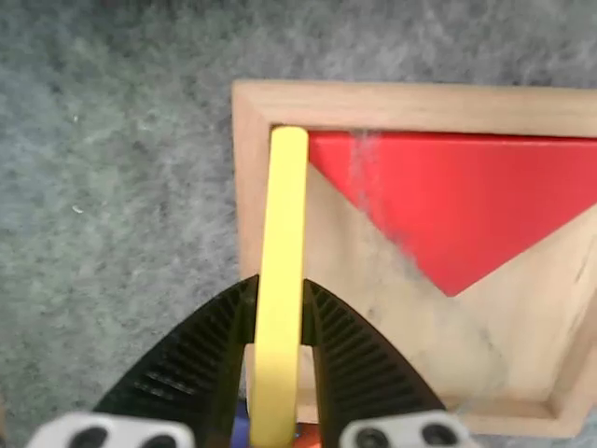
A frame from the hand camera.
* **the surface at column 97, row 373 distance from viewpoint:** 166 mm
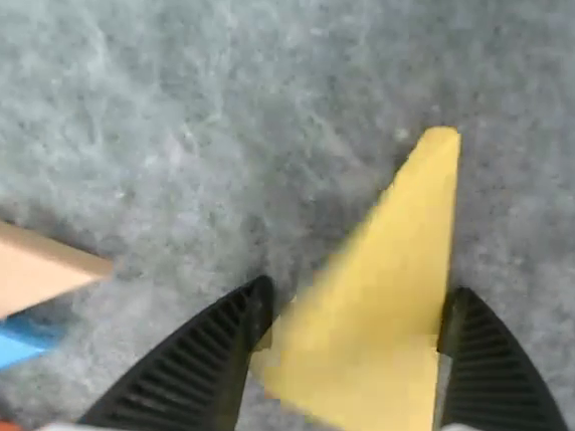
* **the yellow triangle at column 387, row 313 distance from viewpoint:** 112 mm
